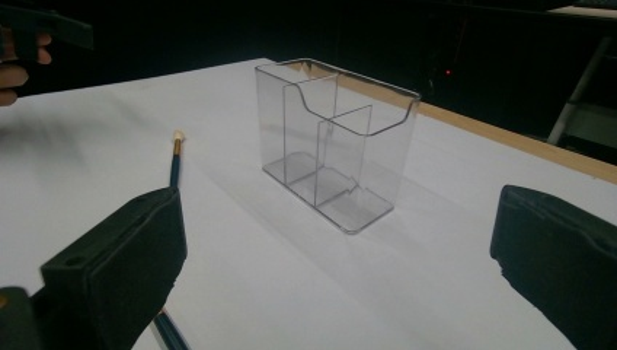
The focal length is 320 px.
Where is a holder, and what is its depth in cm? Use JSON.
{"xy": [317, 148], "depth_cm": 23.1}
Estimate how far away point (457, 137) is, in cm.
39.5
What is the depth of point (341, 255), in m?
0.23
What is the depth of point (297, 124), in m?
0.25
